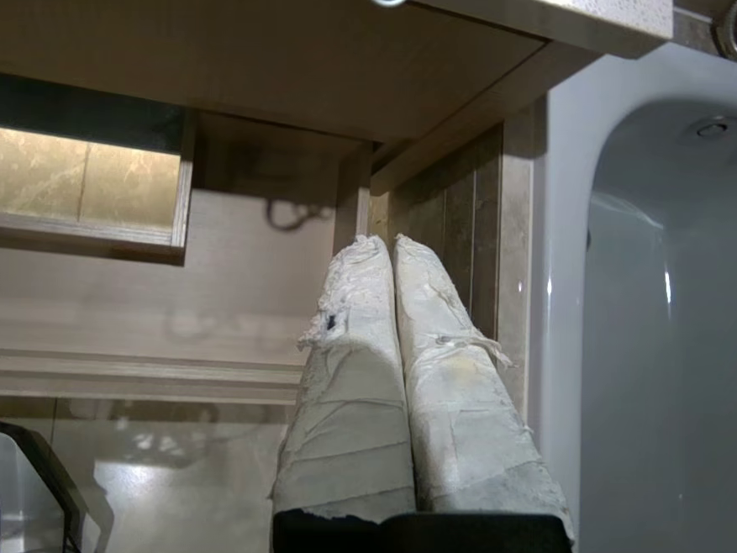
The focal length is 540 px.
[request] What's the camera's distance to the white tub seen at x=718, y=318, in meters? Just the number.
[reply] 1.247
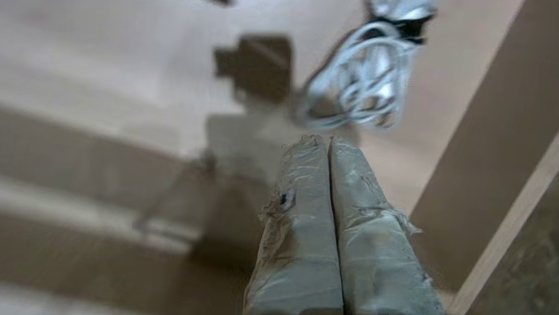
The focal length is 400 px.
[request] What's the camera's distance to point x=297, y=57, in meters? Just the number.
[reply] 0.356
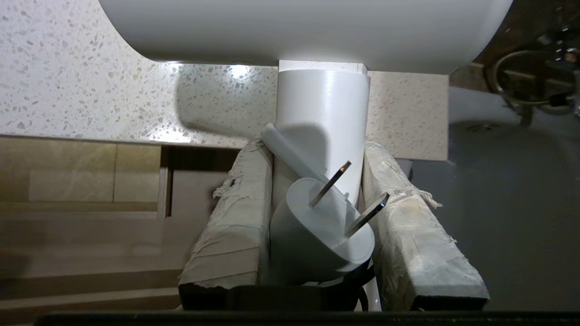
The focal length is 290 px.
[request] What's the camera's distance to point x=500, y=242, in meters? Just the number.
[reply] 1.060
